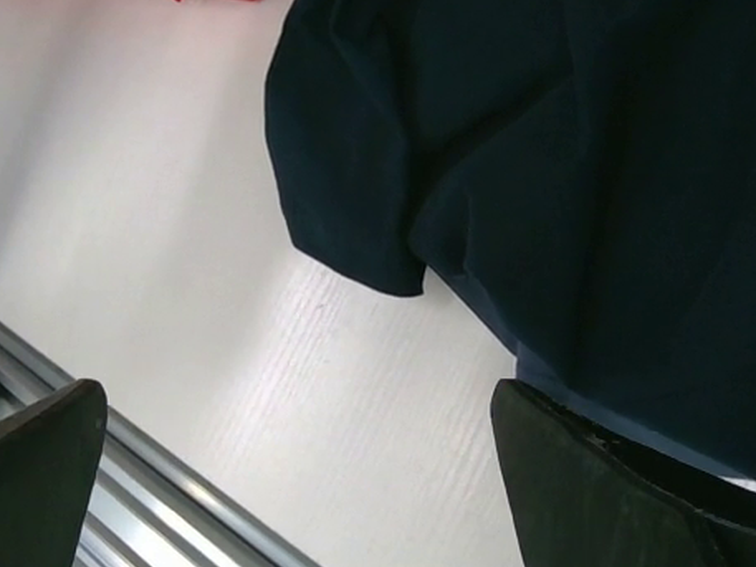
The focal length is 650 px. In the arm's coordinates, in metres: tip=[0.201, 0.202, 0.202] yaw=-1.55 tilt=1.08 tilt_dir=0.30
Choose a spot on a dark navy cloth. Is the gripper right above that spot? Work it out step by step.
Dark navy cloth: pixel (566, 108)
Going straight down, the gripper lands at: (482, 395)
Offset right in the picture ≈ 0.053 m
Offset up in the picture ≈ 0.100 m
Picture right, in the arm's axes = (cos(yaw), sin(yaw)) = (cos(-1.55), sin(-1.55)) = (0.021, -1.000)
Picture up, in the arm's axes = (-sin(yaw), cos(yaw)) = (1.000, 0.021)
Move = offset right · picture right + offset up · picture up = 0.053 · (0.021, -1.000) + 0.100 · (1.000, 0.021) = (0.101, -0.051) m
Target = tip + move = (0.201, 0.202) + (0.101, -0.051) = (0.302, 0.151) m
Length of the move = √(0.101² + (-0.051)²) = 0.113 m
Lined up (within 0.02 m)? 0.113 ≥ 0.02, so no
